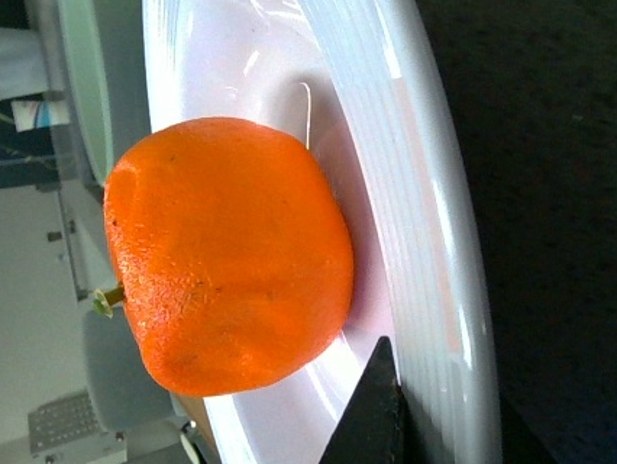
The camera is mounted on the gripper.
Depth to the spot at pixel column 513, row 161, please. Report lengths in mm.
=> Approximately 121 mm.
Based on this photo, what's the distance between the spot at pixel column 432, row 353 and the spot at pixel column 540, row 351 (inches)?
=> Approximately 3 in.
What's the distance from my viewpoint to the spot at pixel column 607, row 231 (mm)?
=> Approximately 102 mm.
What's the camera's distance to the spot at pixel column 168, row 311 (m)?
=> Approximately 0.13 m.
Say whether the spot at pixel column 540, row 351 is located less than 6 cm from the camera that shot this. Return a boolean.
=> False
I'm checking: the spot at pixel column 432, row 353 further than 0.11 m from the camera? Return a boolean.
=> False
